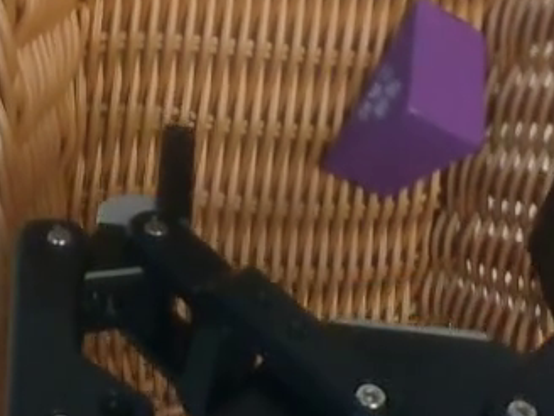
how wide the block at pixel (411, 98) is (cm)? 4.0cm
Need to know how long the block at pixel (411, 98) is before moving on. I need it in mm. 60mm
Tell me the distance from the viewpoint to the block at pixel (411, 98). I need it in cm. 30.7cm
